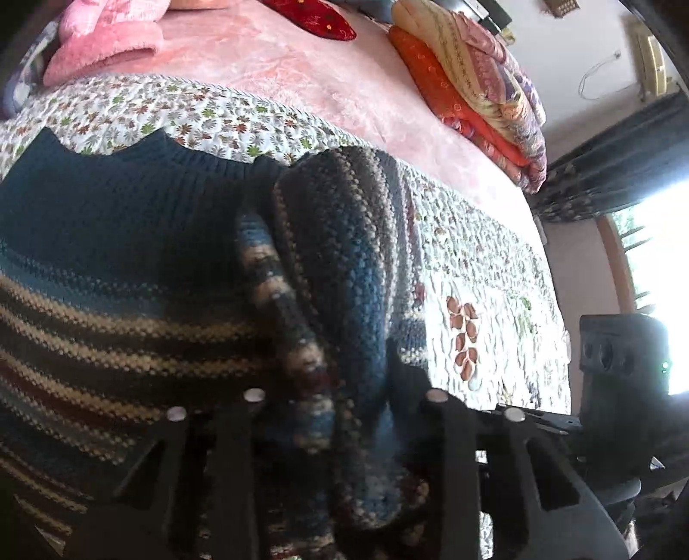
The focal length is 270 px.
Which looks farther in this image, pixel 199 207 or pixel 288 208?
pixel 199 207

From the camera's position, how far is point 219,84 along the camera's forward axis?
19.8 centimetres

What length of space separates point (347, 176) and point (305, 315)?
0.218 feet

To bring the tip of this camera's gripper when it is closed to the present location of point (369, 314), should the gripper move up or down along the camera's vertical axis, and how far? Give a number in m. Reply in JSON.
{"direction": "up", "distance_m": 0.022}

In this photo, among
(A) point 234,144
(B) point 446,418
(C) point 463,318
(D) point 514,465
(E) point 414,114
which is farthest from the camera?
(E) point 414,114

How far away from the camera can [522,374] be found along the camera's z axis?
1.145ft

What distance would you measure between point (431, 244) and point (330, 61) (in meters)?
0.356

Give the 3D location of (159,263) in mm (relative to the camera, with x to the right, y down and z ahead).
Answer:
(-102, -10, 118)

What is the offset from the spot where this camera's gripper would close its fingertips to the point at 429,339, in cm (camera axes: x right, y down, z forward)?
(8.3, 2.4, 12.0)

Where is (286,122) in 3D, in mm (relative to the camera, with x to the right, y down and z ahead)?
(-61, -161, 229)

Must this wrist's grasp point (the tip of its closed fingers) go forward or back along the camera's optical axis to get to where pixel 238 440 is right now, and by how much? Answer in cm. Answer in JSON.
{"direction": "back", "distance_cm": 7.1}

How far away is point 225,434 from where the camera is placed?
0.200ft

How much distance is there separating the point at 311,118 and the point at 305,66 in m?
0.145

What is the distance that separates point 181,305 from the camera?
11.5 centimetres

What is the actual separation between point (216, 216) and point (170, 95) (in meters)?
0.158

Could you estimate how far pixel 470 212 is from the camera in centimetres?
38.9

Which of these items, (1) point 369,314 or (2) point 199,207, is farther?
(2) point 199,207

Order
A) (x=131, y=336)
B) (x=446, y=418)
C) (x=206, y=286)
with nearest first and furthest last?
(x=446, y=418)
(x=131, y=336)
(x=206, y=286)

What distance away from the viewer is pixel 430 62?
458mm

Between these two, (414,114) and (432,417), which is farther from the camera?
(414,114)

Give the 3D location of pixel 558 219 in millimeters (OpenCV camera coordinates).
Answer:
(1723, -497, 1598)

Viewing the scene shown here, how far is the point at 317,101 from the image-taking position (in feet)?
0.910

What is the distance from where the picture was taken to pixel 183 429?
0.060 m

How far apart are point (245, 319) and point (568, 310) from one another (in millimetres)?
2213

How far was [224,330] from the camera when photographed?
0.391ft

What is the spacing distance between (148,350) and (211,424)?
58 mm

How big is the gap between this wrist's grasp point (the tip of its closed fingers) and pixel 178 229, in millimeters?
120
